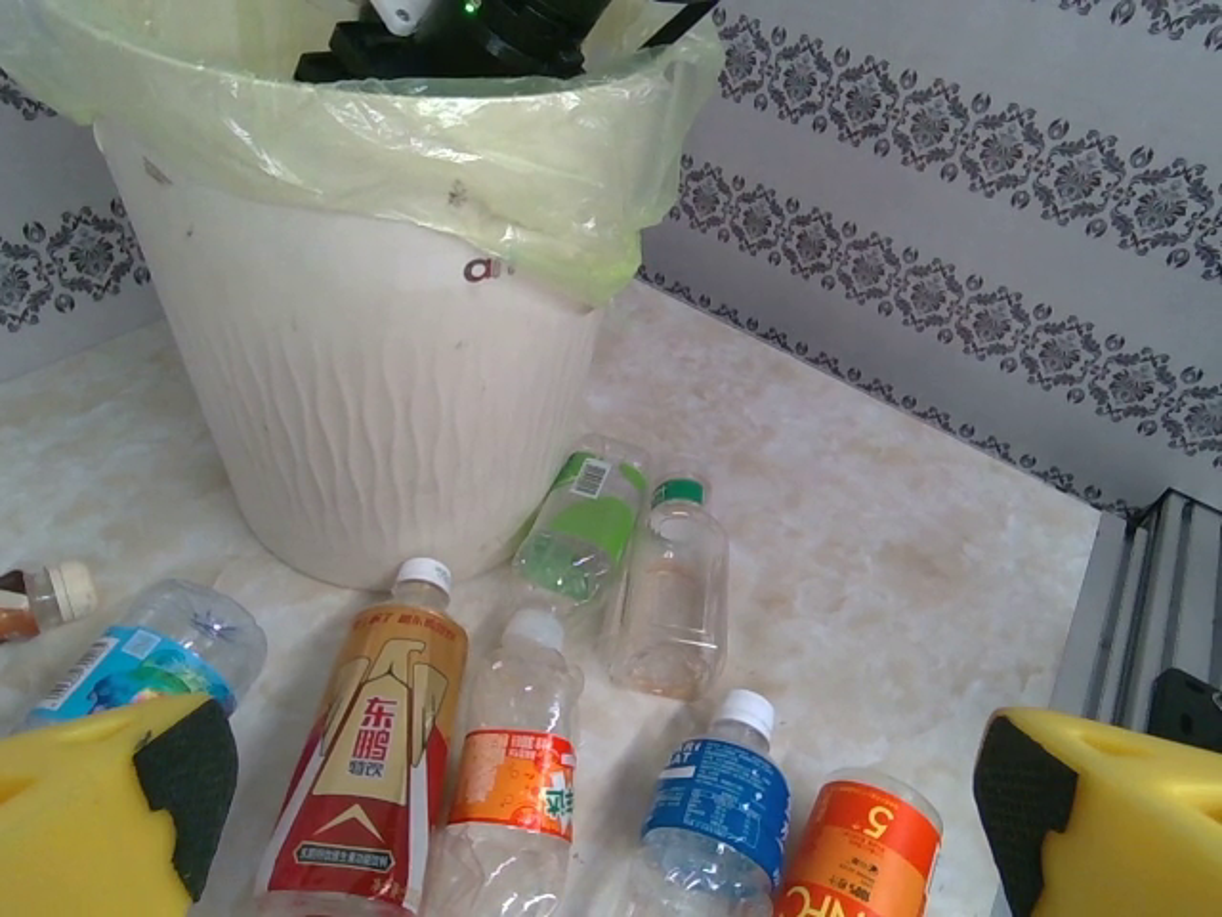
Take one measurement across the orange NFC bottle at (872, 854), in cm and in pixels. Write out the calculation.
Real span ≈ 5.6 cm
Opposite edges: (802, 839), (933, 867)
Span in pixels = √((933 - 802)² + (867 - 839)²) = 134 px
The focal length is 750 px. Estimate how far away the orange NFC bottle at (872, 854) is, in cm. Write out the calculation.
Distance = focal length · real span / span in pixels = 750 · 5.6 / 134 = 31.3 cm
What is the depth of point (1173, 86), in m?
0.505
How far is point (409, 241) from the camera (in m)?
0.286
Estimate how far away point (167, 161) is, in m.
0.262
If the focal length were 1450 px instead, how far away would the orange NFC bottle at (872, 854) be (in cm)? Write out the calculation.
Distance = focal length · real span / span in pixels = 1450 · 5.6 / 134 = 60.6 cm
